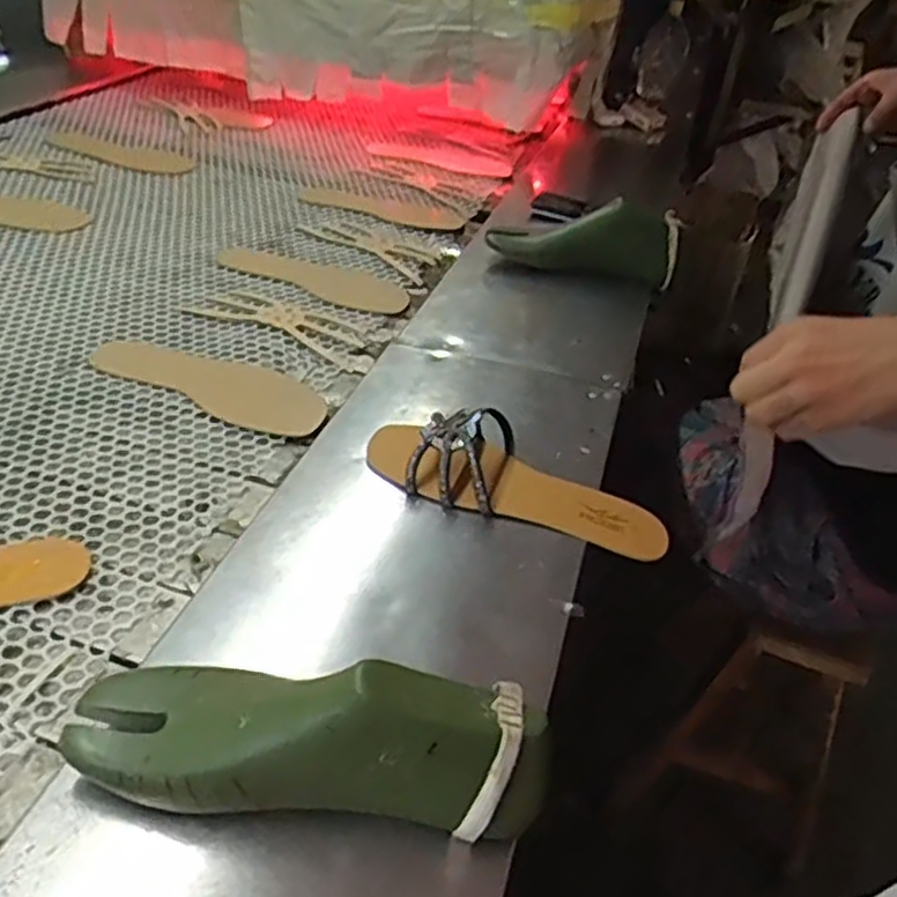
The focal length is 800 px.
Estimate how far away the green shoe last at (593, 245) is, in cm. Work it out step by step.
Endpoints: (486, 232), (675, 264)
Real span ≈ 23.1 cm
Apparent span = √((675 - 486)² + (264 - 232)²) = 192 px
Distance from the camera = focal length × real span / apparent span = 800 × 23.1 / 192 = 96.2 cm
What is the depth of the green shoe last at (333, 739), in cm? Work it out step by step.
Endpoints: (63, 730), (547, 777)
Real span ≈ 24.9 cm
Apparent span = √((547 - 63)² + (777 - 730)²) = 486 px
Distance from the camera = focal length × real span / apparent span = 800 × 24.9 / 486 = 41.0 cm
